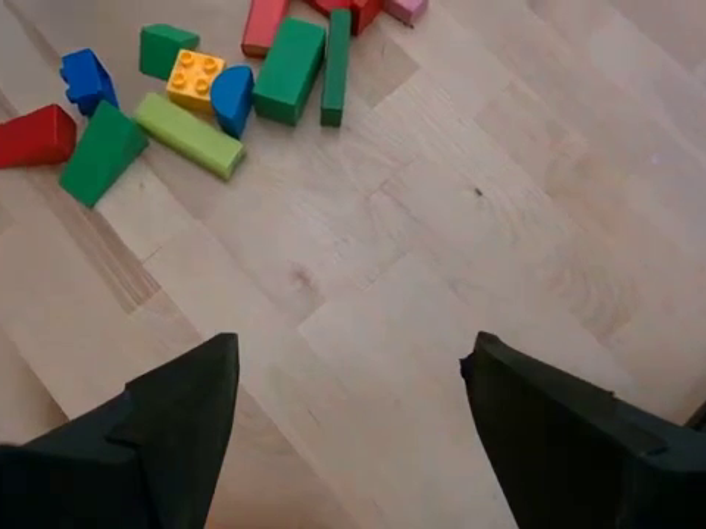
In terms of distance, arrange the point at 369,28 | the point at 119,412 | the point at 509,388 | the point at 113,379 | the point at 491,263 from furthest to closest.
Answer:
the point at 369,28 > the point at 491,263 > the point at 113,379 > the point at 509,388 > the point at 119,412

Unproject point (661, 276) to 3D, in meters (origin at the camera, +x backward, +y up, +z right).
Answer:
(-0.327, -0.008, 0.200)

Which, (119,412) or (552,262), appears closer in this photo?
(119,412)

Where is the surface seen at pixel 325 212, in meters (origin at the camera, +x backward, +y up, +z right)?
(-0.317, 0.035, -0.019)

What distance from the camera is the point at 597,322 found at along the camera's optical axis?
0.318m

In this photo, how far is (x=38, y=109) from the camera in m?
0.312

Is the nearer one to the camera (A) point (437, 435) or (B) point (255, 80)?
(A) point (437, 435)

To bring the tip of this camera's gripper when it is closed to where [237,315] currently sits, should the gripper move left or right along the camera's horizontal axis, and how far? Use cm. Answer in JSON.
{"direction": "left", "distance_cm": 7.5}

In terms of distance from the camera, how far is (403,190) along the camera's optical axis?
0.324 metres

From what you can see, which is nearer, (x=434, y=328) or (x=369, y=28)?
(x=434, y=328)

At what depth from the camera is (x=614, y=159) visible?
13.41 inches

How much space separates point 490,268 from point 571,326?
6.3 cm

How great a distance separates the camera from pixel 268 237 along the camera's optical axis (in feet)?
1.018

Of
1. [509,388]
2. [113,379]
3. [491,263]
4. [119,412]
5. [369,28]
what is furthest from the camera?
[369,28]

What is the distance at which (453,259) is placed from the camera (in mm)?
318

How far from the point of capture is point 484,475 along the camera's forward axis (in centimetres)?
29.5

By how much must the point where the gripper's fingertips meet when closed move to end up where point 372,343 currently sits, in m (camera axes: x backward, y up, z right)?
(-0.194, -0.031, 0.011)

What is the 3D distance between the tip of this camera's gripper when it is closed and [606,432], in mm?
54

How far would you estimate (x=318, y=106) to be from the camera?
33.0 cm

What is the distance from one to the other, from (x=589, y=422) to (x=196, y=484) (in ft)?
0.197

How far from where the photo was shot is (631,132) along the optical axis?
346 millimetres

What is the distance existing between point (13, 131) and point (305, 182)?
0.647 ft

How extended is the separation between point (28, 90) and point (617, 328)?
429 millimetres

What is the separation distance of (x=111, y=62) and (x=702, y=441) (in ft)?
1.236

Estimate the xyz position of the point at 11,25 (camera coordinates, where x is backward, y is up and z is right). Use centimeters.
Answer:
(-32.2, 17.4, -24.8)

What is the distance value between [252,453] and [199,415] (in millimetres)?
233

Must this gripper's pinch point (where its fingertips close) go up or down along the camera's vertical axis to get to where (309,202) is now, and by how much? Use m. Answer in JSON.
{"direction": "up", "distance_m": 0.061}
